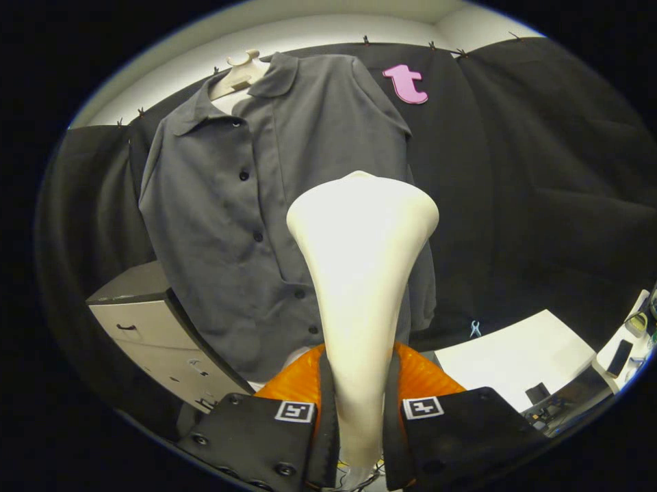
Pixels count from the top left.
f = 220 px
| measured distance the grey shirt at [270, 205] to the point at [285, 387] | 270 mm. |
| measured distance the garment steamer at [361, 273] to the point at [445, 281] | 1100 mm. |
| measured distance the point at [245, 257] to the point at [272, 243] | 52 mm. |
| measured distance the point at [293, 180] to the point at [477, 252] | 1026 mm. |
